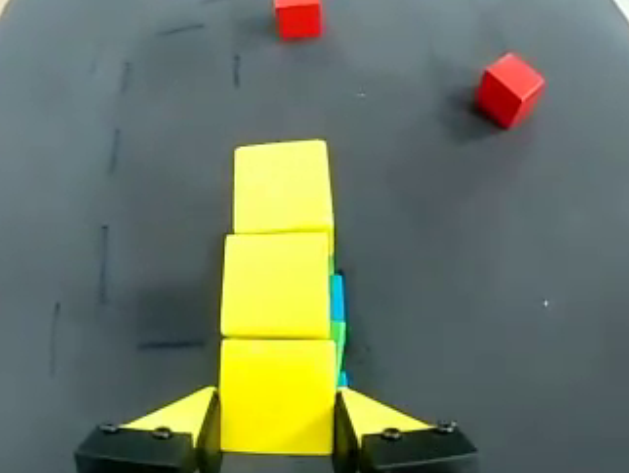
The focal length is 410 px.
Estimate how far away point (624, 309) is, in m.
0.174
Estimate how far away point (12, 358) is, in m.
0.209
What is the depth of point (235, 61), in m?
0.267
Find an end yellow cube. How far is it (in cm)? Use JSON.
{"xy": [280, 178], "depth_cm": 12.7}
